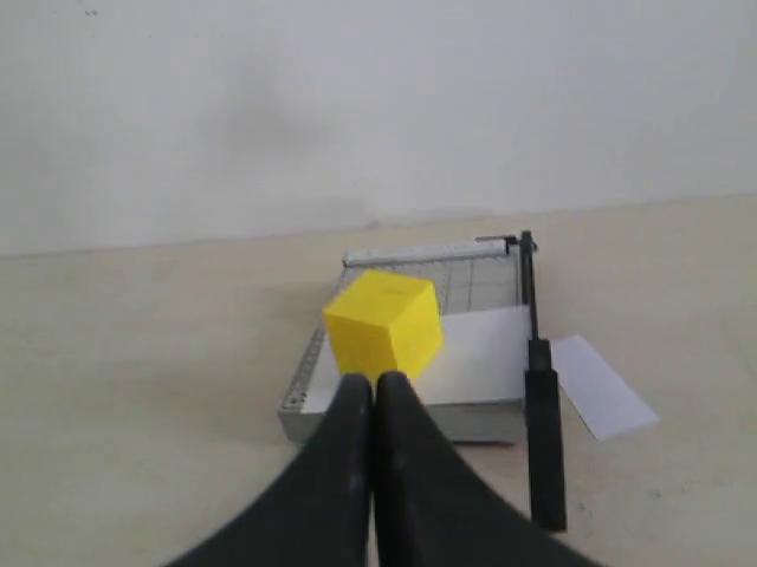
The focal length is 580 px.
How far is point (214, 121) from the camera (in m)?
0.718
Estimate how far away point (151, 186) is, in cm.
79.1
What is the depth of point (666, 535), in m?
0.327
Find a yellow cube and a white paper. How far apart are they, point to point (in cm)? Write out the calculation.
Yellow cube: pixel (382, 321), depth ≈ 39.6 cm
White paper: pixel (610, 408), depth ≈ 41.3 cm
Offset in the image plane ≈ 17.2 cm
Depth offset = 41.3 - 39.6 = 1.7 cm
Total distance = sqrt(offset in the image plane^2 + depth offset^2) = sqrt(17.2^2 + 1.7^2) = 17.3 cm
